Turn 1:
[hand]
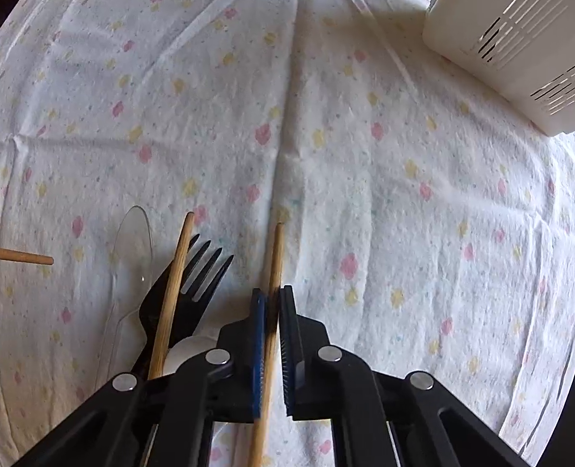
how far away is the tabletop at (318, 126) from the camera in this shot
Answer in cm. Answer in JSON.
{"value_cm": 14.1}

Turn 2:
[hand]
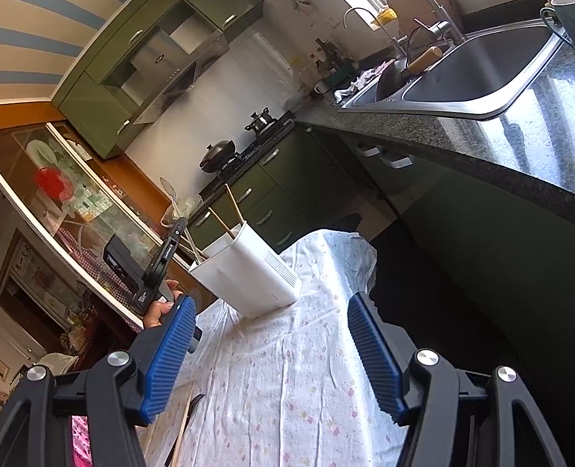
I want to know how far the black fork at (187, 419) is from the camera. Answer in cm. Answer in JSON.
{"value_cm": 43.5}

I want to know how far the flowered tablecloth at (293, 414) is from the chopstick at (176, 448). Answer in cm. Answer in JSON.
{"value_cm": 25.2}

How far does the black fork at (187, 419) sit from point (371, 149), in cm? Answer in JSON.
{"value_cm": 74.7}

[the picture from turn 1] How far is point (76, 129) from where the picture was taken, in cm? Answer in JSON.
{"value_cm": 13.4}

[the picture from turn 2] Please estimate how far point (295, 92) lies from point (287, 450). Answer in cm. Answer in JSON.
{"value_cm": 243.6}

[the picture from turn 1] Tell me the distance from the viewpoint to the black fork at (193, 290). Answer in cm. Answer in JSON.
{"value_cm": 12.7}

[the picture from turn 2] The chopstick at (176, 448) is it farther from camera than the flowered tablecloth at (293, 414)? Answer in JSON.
{"value": true}

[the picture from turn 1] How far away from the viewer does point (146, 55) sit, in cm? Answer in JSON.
{"value_cm": 14.1}

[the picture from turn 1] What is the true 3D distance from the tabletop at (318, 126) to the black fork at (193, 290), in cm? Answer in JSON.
{"value_cm": 9.9}

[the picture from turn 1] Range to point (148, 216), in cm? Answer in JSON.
{"value_cm": 13.3}

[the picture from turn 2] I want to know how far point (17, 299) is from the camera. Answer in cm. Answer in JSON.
{"value_cm": 301.9}

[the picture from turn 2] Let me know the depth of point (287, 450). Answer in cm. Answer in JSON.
{"value_cm": 27.1}

